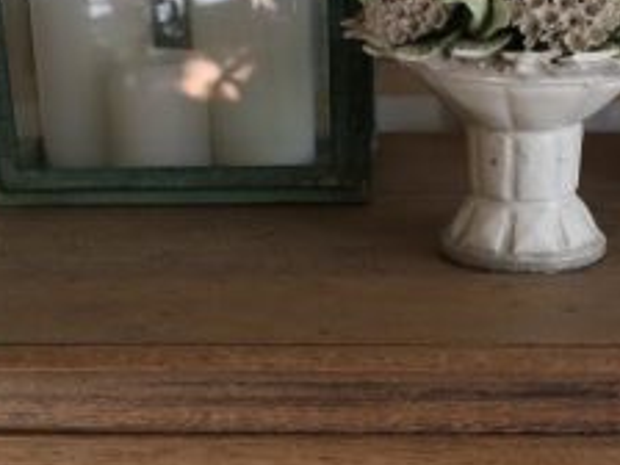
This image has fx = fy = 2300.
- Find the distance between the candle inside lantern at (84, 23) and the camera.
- 1.87 metres
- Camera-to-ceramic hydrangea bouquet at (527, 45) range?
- 1.64 metres
